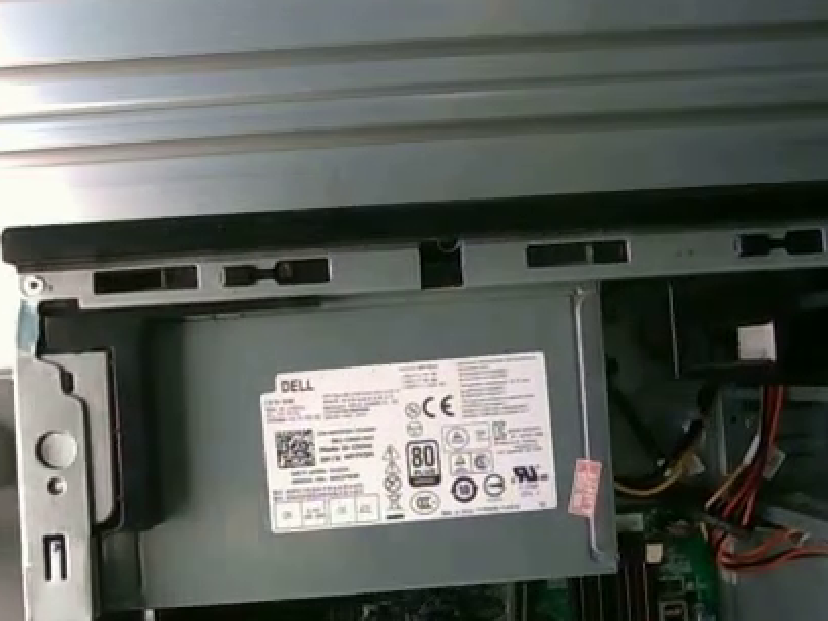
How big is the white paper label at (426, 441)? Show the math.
Physical span ≈ 7.7 cm
Opposite edges: (266, 455), (550, 431)
Apparent span = sqrt((550 - 266)^2 + (455 - 431)^2) = 285 px
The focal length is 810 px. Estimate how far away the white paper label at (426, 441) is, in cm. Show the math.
Depth = focal length * physical span / apparent span = 810 * 7.7 / 285 = 21.9 cm
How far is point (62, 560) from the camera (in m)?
0.198
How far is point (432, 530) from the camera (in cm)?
21.6
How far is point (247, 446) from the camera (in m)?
0.215
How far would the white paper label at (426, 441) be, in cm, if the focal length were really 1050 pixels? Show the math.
Depth = focal length * physical span / apparent span = 1050 * 7.7 / 285 = 28.4 cm
